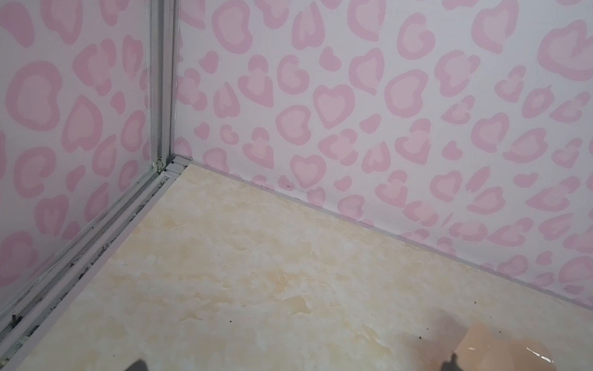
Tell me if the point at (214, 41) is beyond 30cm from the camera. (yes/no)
yes

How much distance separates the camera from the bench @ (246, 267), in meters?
approx. 0.435m

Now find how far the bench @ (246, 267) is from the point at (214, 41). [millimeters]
approx. 354mm

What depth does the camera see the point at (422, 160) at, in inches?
approx. 21.8in

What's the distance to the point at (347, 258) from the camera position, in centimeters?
approx. 51.6cm

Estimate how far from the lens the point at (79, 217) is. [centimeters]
approx. 43.6cm

